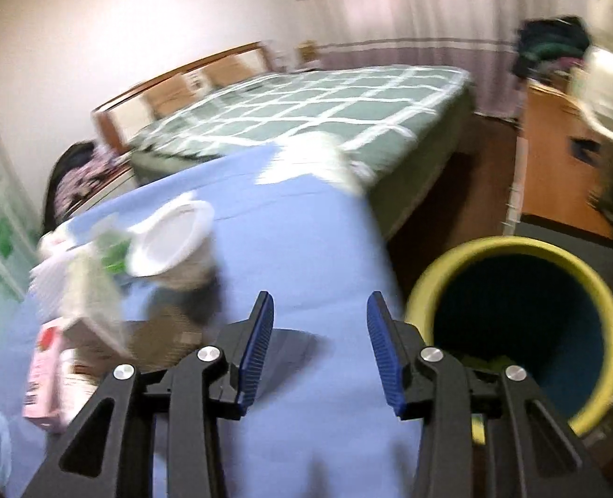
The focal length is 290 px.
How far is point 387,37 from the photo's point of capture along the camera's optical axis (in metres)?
2.318

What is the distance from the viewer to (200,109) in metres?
1.955

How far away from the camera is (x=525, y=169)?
0.565m

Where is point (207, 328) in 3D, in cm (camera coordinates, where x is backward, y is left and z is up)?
(-22.9, 8.4, -6.8)

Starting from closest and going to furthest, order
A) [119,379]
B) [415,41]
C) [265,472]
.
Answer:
[119,379] → [265,472] → [415,41]

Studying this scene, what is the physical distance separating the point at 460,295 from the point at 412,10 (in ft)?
9.891

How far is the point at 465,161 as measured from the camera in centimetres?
183.5

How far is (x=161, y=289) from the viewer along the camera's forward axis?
0.924 feet

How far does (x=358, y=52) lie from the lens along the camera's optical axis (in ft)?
8.623

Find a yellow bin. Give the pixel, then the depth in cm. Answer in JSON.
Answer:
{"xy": [510, 246], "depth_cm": 26.8}

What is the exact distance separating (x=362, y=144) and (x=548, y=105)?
101.5cm

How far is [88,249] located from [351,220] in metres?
0.292

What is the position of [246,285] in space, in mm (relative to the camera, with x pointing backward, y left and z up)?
(-257, 54, -34)

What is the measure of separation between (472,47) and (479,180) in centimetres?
144.9

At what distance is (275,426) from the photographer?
0.159 meters

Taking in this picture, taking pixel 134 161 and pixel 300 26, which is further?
pixel 300 26

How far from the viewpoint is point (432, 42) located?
81.58 inches

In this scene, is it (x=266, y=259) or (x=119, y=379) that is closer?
(x=119, y=379)

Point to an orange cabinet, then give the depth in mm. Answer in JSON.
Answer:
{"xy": [552, 166], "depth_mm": 542}
